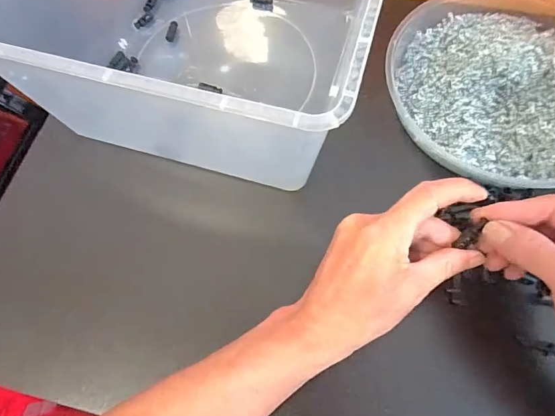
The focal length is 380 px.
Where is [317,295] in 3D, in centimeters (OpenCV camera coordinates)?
(2.8, 6.1, 26.2)

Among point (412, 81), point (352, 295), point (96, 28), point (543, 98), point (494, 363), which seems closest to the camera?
point (352, 295)

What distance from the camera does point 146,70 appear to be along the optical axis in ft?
1.37

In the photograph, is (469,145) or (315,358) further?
(469,145)

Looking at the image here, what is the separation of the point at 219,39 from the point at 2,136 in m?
0.28

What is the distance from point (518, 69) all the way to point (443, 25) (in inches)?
4.28

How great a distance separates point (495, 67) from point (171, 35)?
34.0 cm

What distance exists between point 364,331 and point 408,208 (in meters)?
0.09

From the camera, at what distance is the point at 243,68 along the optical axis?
42.3 centimetres

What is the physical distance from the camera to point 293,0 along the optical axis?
45.7 cm

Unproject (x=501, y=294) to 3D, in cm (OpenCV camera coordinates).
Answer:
(18.4, 7.1, 31.4)

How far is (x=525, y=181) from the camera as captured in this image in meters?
0.34

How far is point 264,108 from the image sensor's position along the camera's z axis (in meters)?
0.22

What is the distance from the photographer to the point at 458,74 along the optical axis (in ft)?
1.22

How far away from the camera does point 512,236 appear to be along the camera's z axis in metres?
0.25

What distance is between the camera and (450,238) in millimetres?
273

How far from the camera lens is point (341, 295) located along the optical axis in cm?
24.9

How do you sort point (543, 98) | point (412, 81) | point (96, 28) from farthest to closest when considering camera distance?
point (96, 28) → point (412, 81) → point (543, 98)

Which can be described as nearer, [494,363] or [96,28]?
[494,363]

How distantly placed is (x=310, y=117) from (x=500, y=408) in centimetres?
28.2

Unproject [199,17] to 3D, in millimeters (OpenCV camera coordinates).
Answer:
(-91, -222, 448)

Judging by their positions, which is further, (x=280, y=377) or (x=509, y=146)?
(x=509, y=146)

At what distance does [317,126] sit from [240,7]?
1.018ft
